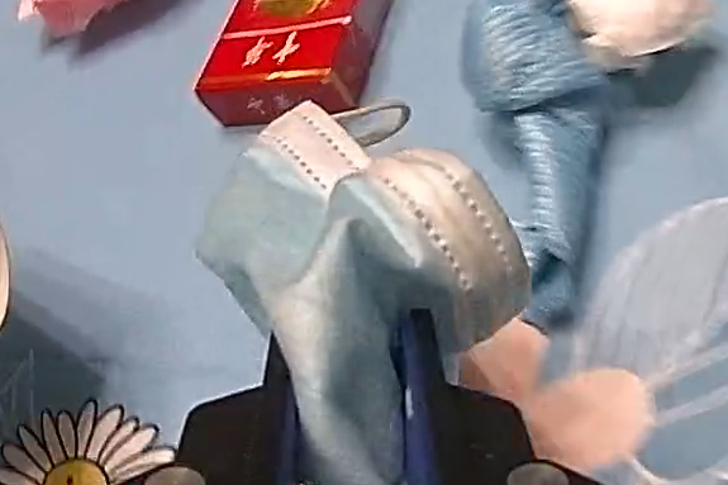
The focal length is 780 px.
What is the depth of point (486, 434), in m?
0.087
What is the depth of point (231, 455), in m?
0.086
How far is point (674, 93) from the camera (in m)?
0.217
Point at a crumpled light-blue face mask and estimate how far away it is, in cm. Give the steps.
Location: (358, 255)
Edges: (288, 367), (525, 258)
Apparent size = sqrt((525 - 288)^2 + (367 - 258)^2) = 261 px
True size ≈ 3.7 cm
Distance = focal length * true size / apparent size = 780 * 3.7 / 261 = 11.1 cm
